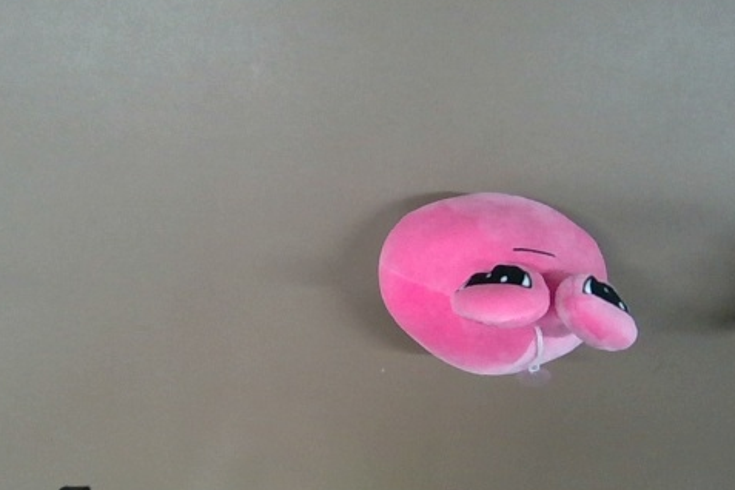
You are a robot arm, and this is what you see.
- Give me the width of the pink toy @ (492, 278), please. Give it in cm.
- roughly 17.9 centimetres
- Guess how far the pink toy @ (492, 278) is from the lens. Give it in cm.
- roughly 41.8 centimetres
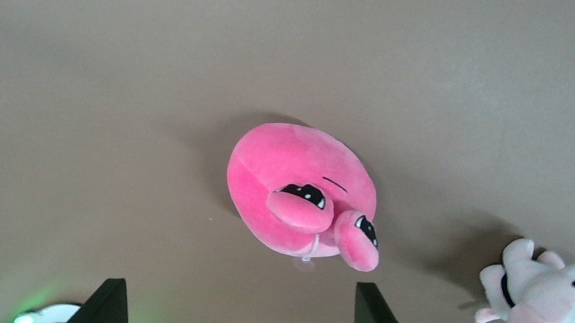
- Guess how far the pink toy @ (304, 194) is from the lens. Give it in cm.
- roughly 37.1 centimetres
